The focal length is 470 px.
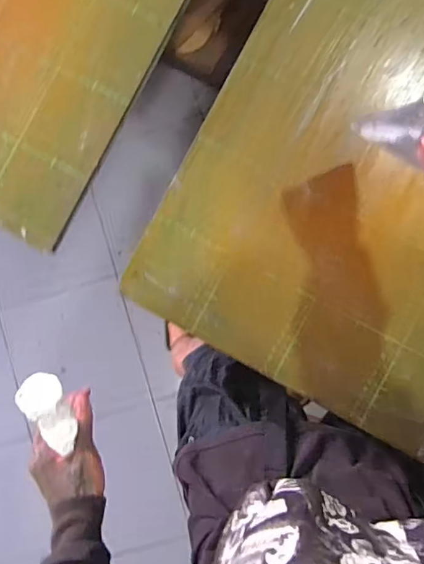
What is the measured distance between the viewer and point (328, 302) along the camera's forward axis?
1.737 feet

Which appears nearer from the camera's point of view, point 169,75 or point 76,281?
point 169,75

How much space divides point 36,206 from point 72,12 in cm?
23.5

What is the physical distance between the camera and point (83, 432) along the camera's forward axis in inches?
21.62

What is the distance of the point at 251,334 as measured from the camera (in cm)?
53.4

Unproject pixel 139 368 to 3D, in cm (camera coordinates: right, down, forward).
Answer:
(-21.9, 25.2, 143.1)

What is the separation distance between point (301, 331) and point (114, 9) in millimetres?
429

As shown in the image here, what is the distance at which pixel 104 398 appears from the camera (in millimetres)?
1436

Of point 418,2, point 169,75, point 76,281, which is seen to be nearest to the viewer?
point 418,2

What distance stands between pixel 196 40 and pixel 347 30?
0.73 metres

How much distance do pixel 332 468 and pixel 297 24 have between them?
1.582ft

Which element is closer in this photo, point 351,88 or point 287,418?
point 351,88

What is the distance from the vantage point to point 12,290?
142.9 cm

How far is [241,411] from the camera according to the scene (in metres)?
0.63

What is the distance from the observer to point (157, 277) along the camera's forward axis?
1.756 feet

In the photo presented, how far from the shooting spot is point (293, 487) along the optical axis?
16.72 inches

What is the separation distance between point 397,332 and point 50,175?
423 millimetres

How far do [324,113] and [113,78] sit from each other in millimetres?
245

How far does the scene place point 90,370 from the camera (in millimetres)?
1438

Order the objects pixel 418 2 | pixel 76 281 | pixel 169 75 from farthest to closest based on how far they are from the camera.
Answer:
pixel 76 281, pixel 169 75, pixel 418 2

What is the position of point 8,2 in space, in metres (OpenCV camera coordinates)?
(-0.244, -0.336, 0.527)

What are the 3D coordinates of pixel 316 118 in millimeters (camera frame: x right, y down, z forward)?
(115, -184, 519)
